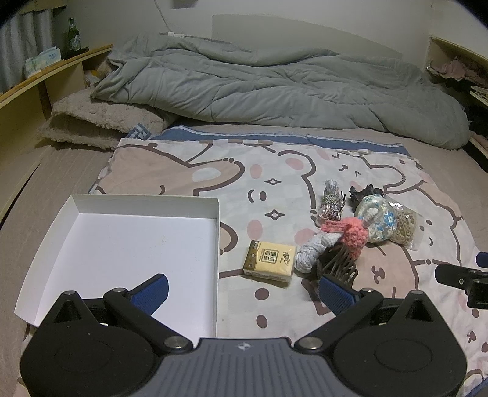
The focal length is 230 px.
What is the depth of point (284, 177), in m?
0.515
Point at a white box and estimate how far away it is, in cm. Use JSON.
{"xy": [102, 243], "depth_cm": 36.5}
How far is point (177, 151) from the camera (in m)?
0.554
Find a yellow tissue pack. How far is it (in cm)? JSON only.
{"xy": [271, 261], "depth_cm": 33.4}
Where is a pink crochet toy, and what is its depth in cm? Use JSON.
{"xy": [354, 233], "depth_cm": 29.8}
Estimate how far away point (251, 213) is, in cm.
44.1
